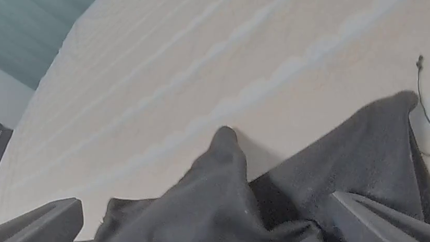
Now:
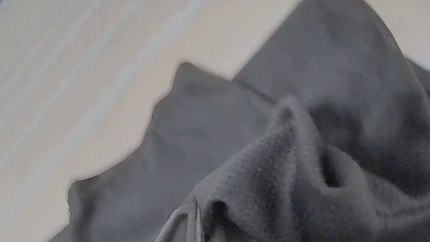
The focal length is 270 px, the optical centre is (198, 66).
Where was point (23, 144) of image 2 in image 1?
[97, 143]
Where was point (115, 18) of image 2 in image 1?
[202, 55]
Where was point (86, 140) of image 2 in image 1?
[146, 175]
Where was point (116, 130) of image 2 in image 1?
[172, 181]
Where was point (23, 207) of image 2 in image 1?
[81, 202]
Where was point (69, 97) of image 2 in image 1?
[144, 121]
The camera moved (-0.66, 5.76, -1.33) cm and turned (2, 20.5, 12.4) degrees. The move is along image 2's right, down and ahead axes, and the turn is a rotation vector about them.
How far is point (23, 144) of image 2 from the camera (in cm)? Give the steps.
Match in image 1: (97, 143)
Lens distortion: too large to triangulate
Depth by eye ≈ 28.4 cm
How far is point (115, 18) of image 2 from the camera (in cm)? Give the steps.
Match in image 1: (202, 55)
Lens distortion: small
Corrected for the turn = (202, 55) rotated by (-2, -20.5, -12.4) degrees = (101, 74)
Disparity in y = 74 - 18 = 56 px
Pixels from centre = 74 - 66 = 8 px
Depth = (focal length × move down - pixels from centre × move ahead) / disparity = (270 × 5.76 - 8 × (-1.33)) / 56 = (1555.2 - (-10.64)) / 56 = 1565.84 / 56 = 28.0 cm
